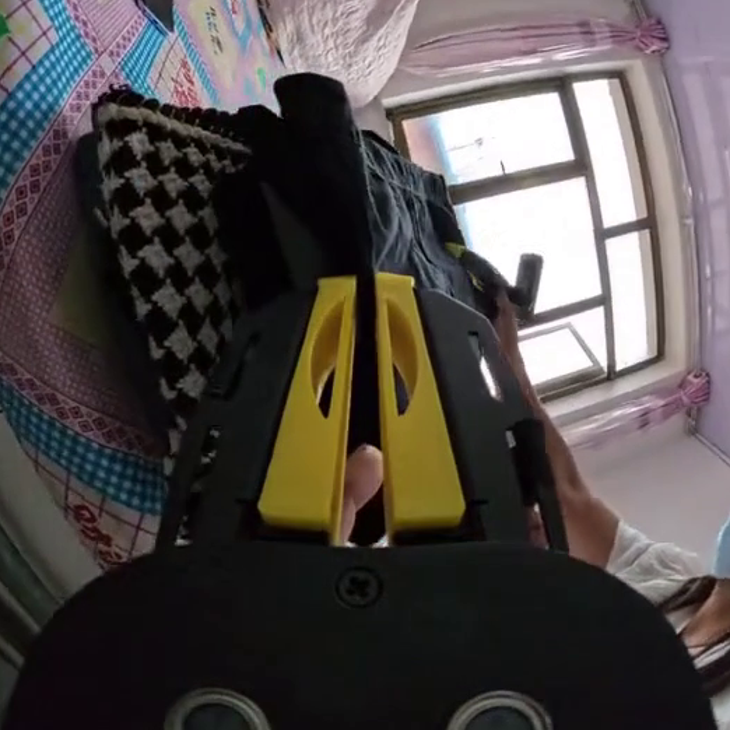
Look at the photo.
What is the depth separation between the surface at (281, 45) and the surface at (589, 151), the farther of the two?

116cm.

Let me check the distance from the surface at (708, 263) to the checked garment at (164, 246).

Around 331cm, point to point.

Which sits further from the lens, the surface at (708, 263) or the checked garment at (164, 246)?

The surface at (708, 263) sits farther back.

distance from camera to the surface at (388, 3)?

The surface at (388, 3) sits about 106cm away.

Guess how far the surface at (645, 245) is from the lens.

Roughly 246cm.

